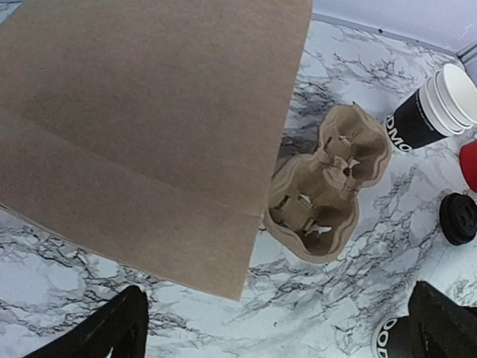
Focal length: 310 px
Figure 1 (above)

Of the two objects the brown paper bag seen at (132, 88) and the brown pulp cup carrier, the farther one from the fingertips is the brown pulp cup carrier.
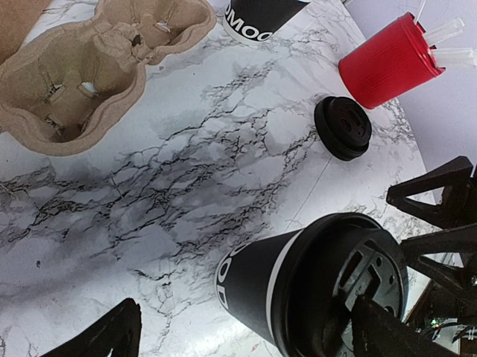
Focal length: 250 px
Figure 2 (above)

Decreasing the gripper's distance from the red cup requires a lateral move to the right.
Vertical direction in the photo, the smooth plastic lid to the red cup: up.
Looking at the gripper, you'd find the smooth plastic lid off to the right in this shot.
